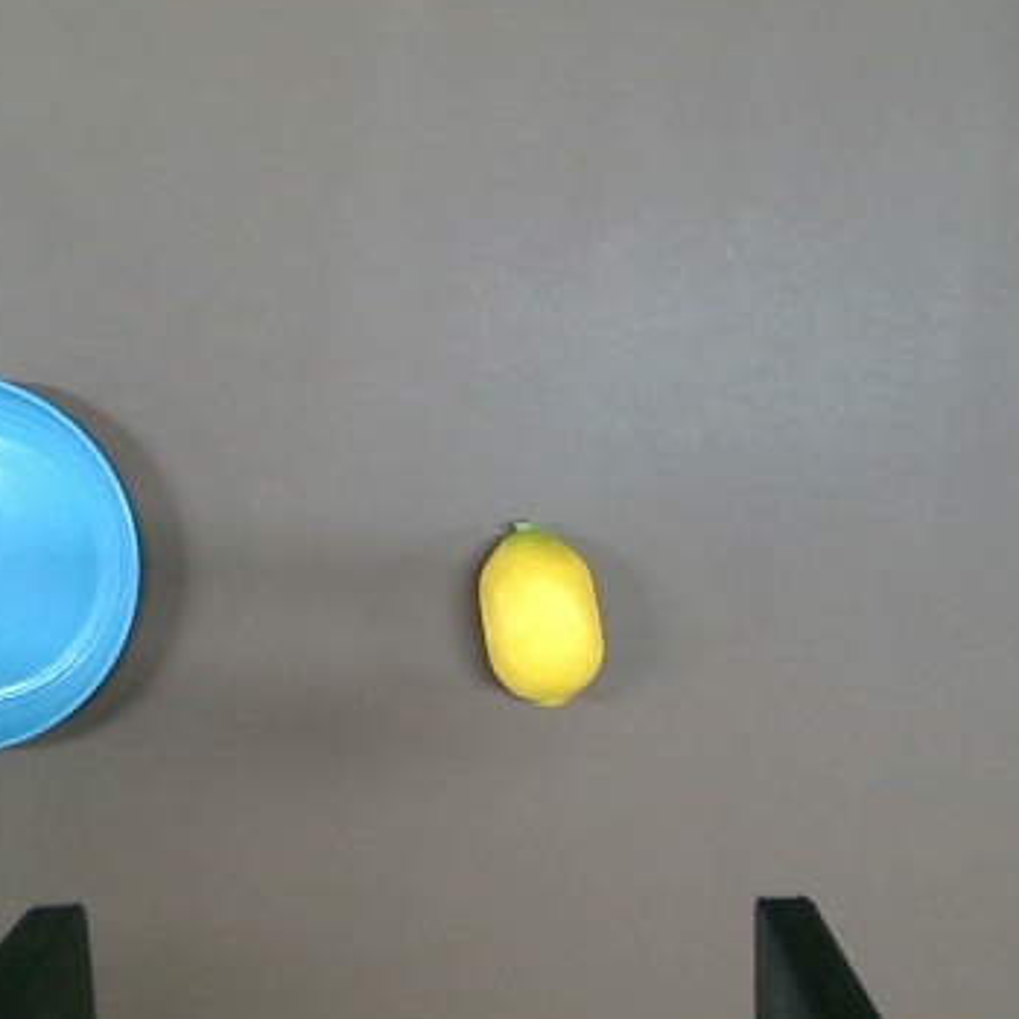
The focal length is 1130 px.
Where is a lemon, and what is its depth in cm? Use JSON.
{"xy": [541, 629], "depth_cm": 54.0}
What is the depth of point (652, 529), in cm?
60.2
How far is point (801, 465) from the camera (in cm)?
60.0
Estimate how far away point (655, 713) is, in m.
0.61
